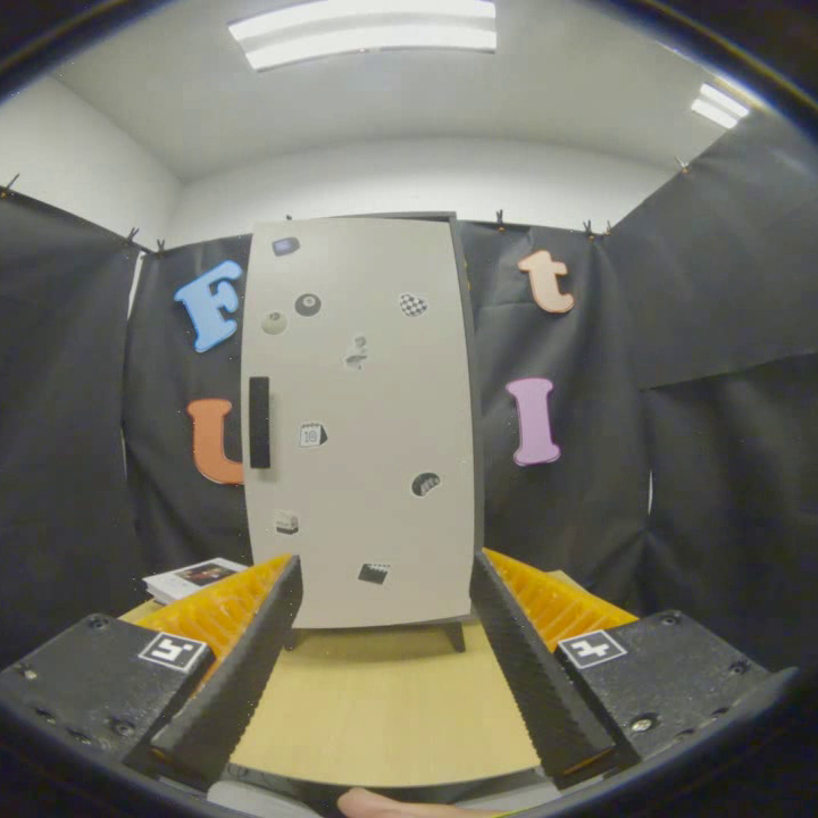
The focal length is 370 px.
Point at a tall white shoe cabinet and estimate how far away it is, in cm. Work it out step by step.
Pixel: (365, 420)
Edge pixels: (240, 428), (471, 416)
Span in pixels = √((471 - 240)² + (428 - 416)²) = 231 px
Actual span ≈ 28.7 cm
Depth = focal length · actual span / span in pixels = 370 · 28.7 / 231 = 46.0 cm
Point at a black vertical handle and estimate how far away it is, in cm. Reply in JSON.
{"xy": [259, 423], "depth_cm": 43.1}
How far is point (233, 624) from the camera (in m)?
0.089
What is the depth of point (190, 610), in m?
0.087
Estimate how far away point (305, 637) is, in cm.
51.8
